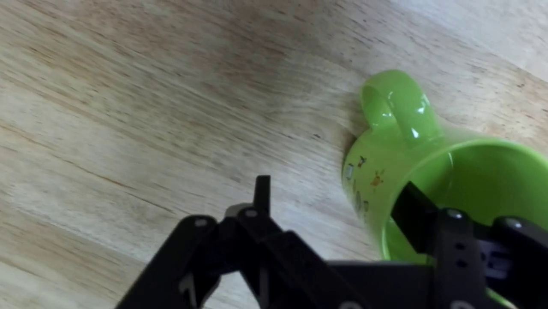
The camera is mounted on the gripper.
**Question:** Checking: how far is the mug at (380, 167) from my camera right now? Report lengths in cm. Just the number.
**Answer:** 16.2

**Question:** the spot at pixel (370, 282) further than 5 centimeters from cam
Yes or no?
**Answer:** Yes

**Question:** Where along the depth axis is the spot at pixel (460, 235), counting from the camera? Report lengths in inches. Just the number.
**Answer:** 4.0

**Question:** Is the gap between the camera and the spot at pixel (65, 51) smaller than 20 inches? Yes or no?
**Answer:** Yes

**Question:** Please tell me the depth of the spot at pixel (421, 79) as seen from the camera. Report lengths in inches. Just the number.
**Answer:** 8.6

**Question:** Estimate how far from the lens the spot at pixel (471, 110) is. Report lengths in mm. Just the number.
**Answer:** 224

